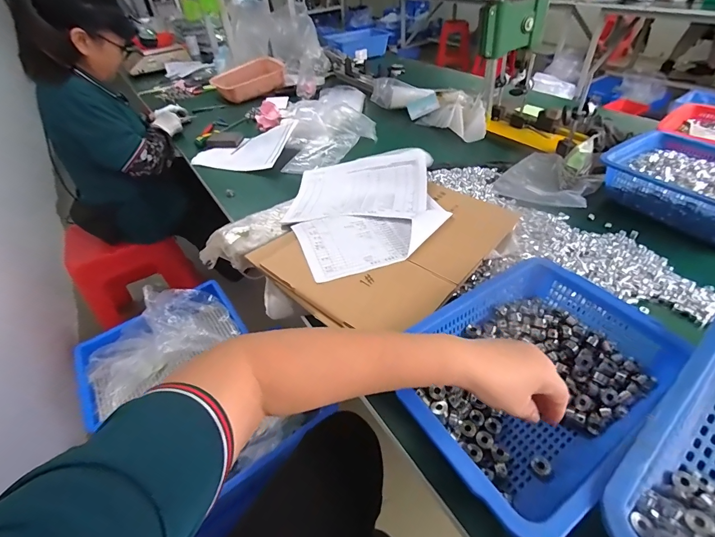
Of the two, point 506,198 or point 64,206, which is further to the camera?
point 64,206

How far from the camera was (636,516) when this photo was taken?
13.17 inches

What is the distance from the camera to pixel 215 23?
73.02 inches

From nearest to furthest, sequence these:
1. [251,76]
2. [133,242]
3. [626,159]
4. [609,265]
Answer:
1. [609,265]
2. [626,159]
3. [133,242]
4. [251,76]

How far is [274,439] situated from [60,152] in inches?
38.21

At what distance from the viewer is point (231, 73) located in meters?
1.433

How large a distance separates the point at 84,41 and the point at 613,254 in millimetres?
1280

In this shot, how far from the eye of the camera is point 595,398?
0.427 meters

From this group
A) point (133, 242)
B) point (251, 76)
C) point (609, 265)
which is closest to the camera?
point (609, 265)

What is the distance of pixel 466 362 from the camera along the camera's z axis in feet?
1.105

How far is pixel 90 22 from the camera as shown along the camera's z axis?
0.881 m

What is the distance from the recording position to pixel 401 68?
129.7 cm

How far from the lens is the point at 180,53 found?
1696 mm

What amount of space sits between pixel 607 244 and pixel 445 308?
409 millimetres

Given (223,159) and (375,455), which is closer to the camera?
(375,455)

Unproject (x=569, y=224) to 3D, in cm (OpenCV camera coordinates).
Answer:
(42.5, -8.8, 70.3)

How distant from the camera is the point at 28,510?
17.0 centimetres

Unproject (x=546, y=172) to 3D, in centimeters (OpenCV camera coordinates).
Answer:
(45.8, -23.1, 84.5)

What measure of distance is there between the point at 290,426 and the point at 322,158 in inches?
26.73

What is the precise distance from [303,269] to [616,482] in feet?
1.440

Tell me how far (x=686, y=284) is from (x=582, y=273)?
15.9cm

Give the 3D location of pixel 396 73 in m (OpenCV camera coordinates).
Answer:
(0.146, -0.729, 1.308)

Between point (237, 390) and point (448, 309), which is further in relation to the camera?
point (448, 309)
